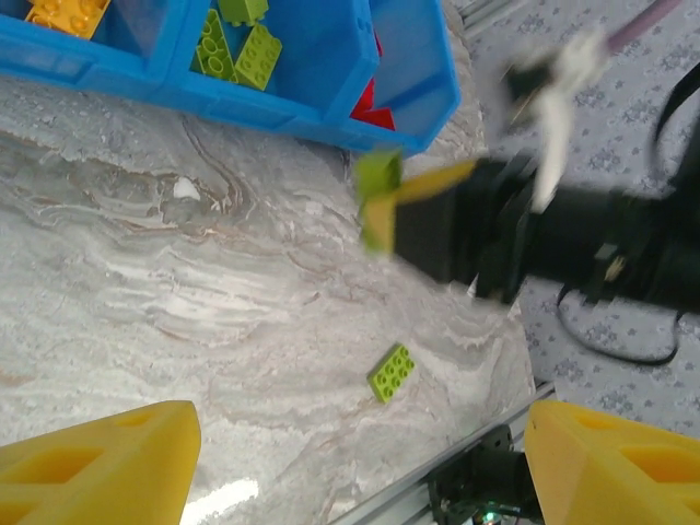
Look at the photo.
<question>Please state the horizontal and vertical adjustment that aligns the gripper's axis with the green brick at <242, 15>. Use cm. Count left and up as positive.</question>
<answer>[+10.6, +10.7]</answer>
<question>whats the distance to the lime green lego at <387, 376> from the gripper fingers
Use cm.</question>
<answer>36.6</answer>
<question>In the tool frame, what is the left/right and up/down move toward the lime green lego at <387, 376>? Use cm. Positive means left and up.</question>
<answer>[-2.9, -22.8]</answer>
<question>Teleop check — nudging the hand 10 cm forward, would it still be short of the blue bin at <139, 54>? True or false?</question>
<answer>True.</answer>
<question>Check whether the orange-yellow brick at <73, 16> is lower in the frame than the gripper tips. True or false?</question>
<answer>False.</answer>
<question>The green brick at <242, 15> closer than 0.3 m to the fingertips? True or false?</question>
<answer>False.</answer>
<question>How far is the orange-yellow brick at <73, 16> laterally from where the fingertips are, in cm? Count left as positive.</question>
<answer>+18.6</answer>
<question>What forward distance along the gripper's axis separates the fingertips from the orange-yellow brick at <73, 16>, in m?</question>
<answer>0.245</answer>
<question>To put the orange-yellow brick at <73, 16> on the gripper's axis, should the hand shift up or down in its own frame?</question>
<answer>up</answer>
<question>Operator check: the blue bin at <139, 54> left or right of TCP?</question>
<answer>left</answer>
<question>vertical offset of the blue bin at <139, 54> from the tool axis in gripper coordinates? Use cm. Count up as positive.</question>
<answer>+7.5</answer>
